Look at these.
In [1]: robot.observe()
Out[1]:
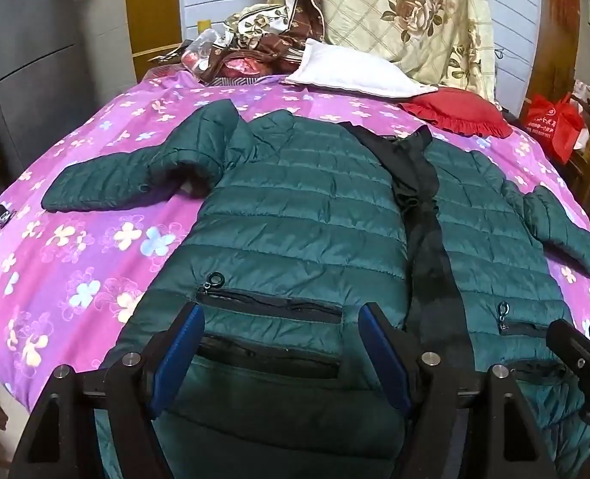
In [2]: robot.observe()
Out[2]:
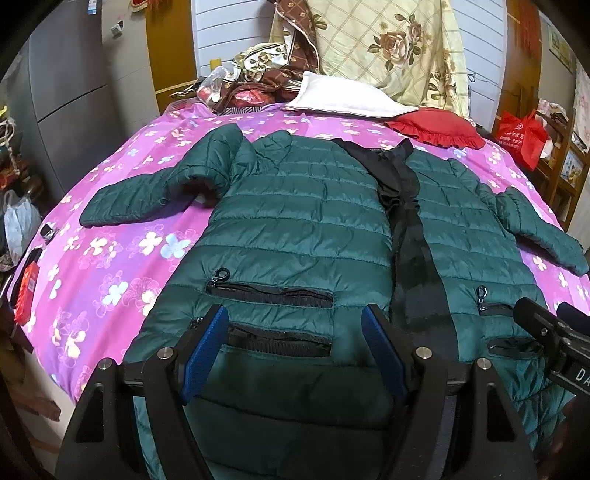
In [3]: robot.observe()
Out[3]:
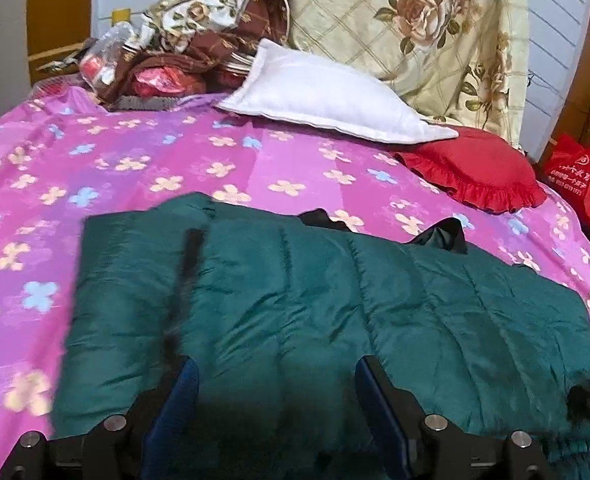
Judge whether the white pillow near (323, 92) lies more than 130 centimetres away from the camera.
no
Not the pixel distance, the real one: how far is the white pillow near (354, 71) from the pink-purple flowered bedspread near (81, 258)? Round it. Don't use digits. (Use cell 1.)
seventy-seven centimetres
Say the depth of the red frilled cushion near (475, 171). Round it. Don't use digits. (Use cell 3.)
forty-seven centimetres
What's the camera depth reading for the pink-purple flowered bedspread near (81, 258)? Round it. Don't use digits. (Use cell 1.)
twenty-four centimetres
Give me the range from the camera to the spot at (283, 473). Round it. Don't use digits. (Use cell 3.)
twelve centimetres
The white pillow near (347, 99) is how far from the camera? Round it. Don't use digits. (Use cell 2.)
sixty-two centimetres
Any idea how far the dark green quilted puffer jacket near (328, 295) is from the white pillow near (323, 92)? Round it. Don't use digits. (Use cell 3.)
forty-eight centimetres
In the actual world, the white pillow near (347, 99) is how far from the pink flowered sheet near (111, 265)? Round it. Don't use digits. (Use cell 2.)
seventy-seven centimetres
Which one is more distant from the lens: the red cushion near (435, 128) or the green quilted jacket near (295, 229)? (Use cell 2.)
the red cushion
